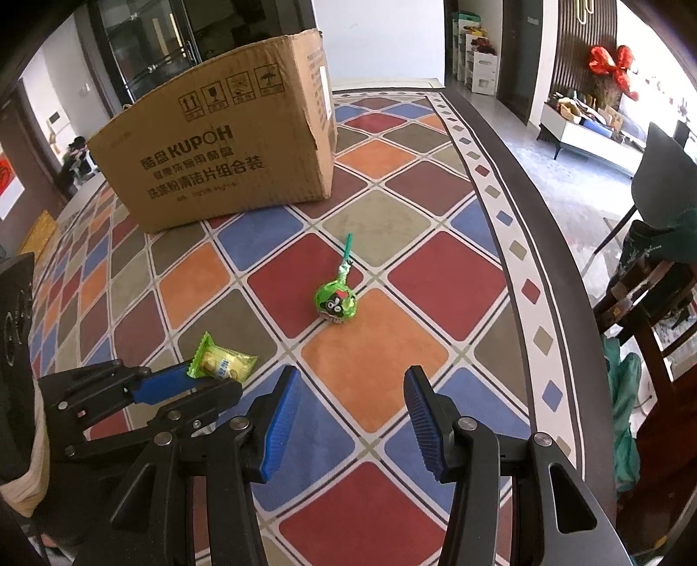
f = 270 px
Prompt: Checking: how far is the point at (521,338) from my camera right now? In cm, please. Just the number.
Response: 14

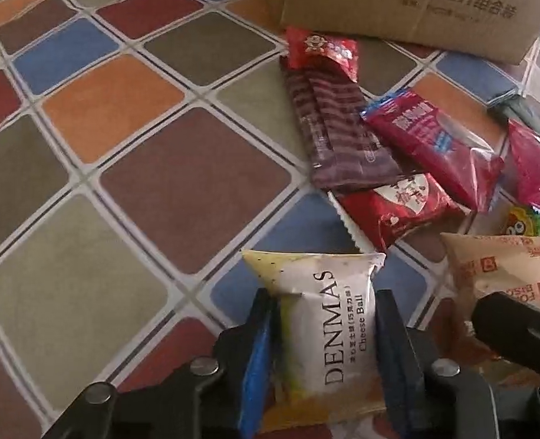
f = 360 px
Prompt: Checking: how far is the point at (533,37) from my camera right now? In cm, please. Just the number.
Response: 22

